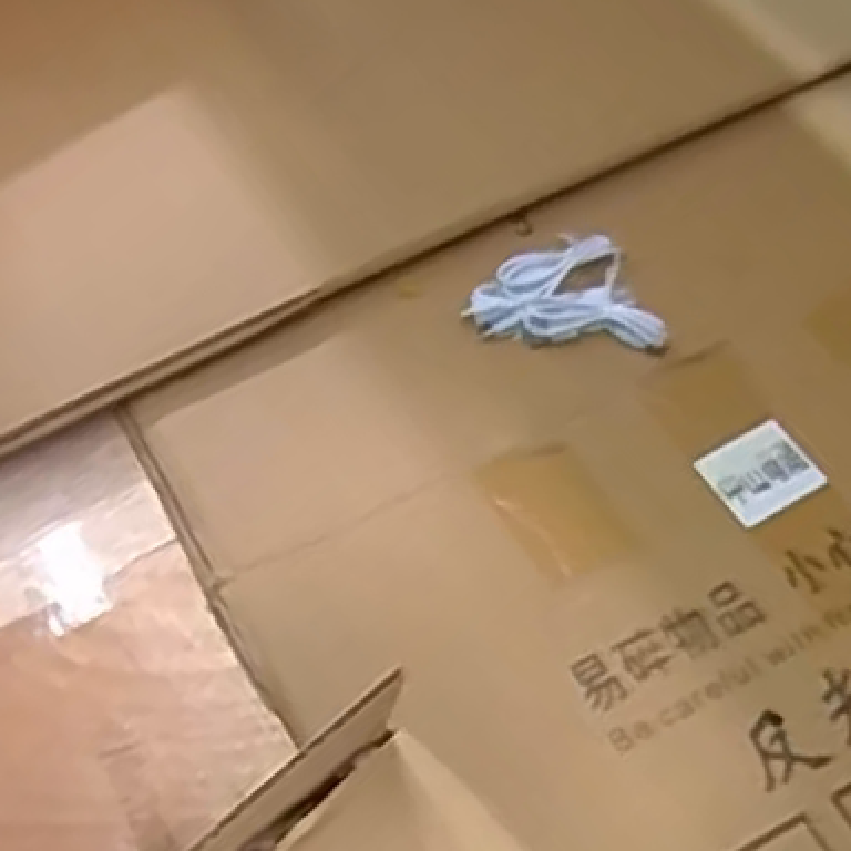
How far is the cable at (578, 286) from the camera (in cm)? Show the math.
Edge pixels: (463, 313), (666, 326)
Real size ≈ 10.3 cm
Size in the image = √((666 − 463)² + (326 − 313)²) = 203 px
Focal length ≈ 1370 px
Distance = focal length × real size ÷ size in the image = 1370 × 10.3 ÷ 203 = 69.5 cm
